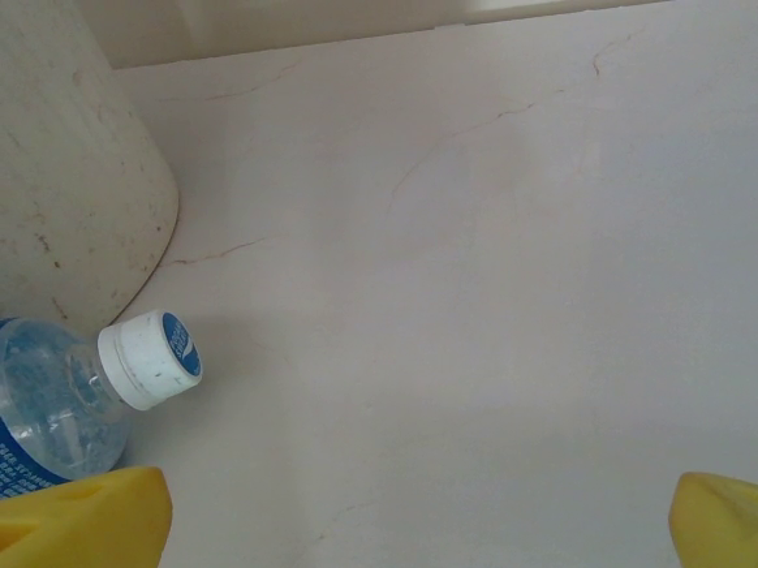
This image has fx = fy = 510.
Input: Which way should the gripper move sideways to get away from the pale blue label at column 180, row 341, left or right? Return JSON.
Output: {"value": "right"}
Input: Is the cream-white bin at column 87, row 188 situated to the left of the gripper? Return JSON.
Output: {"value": true}
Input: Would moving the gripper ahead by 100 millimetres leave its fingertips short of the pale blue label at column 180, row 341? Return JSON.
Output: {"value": false}
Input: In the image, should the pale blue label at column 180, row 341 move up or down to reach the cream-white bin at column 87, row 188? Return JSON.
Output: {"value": "up"}
